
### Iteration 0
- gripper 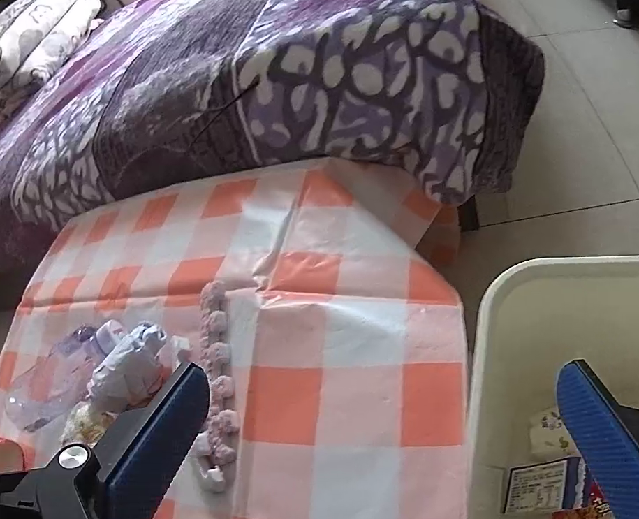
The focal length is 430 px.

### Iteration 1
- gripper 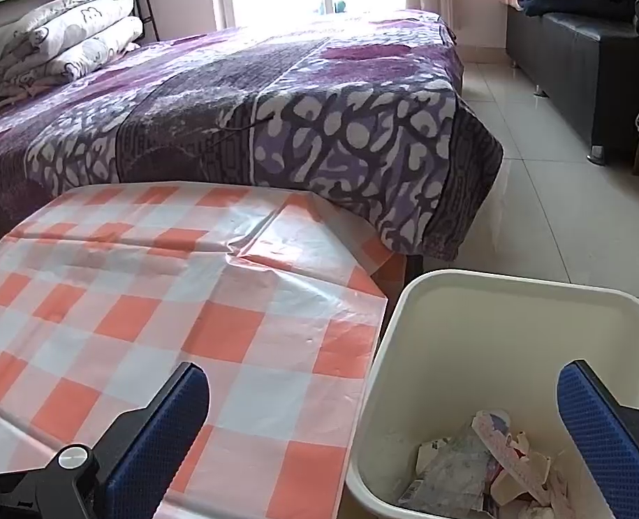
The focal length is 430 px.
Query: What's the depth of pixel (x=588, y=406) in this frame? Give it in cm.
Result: approx. 8.0 cm
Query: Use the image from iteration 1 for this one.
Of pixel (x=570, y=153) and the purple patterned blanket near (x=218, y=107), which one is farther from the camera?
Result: pixel (x=570, y=153)
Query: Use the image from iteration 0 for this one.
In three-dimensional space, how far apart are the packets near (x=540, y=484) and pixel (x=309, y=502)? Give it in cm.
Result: approx. 27.3 cm
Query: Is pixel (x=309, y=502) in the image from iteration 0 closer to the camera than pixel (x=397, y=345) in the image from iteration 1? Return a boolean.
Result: true
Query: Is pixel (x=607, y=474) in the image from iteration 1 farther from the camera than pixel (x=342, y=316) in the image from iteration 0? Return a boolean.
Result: false
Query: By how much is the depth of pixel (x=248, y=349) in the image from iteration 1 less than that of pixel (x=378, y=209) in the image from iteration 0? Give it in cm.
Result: 13.5 cm
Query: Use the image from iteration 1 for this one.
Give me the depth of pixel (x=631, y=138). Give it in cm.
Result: approx. 94.2 cm
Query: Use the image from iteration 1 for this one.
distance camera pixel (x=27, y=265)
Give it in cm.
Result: approx. 48.7 cm
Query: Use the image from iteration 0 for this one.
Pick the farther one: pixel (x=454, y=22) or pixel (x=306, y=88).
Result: pixel (x=306, y=88)
